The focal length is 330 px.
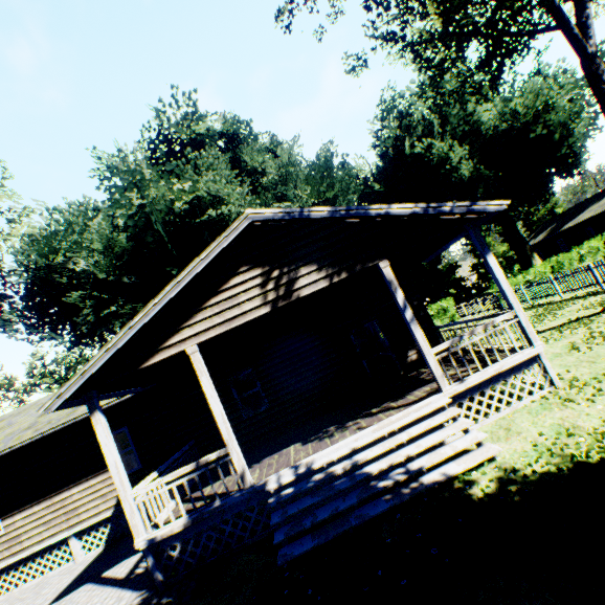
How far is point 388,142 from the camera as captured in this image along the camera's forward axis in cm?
3715

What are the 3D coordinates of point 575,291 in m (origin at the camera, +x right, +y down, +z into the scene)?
(14.39, -0.55, 17.67)

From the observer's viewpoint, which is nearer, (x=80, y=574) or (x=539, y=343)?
(x=539, y=343)

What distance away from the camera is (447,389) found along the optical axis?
774 centimetres

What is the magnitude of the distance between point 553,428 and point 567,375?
2.85 metres

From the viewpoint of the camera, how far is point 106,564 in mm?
9903

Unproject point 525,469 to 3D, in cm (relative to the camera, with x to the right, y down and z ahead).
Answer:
(368, 276, 546)

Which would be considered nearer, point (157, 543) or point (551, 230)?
point (157, 543)

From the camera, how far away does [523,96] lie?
30.7 m

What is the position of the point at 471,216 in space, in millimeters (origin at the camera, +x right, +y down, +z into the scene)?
(4256, -2163, 8481)

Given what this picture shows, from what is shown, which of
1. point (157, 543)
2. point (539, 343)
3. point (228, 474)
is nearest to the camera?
point (157, 543)

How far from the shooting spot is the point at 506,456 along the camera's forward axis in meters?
6.08

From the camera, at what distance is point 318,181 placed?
25406 mm

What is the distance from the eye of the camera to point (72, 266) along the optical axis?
20.4 metres

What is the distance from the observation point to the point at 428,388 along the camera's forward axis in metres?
8.96

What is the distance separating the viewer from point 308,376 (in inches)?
497

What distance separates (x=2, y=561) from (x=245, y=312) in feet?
42.2

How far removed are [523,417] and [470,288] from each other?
5155cm

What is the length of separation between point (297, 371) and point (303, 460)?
517cm

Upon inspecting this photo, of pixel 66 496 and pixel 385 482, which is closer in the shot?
pixel 385 482

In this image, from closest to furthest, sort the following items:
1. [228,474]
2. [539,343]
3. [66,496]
[539,343] < [228,474] < [66,496]

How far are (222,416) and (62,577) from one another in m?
9.10

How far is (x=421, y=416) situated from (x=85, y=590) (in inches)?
390
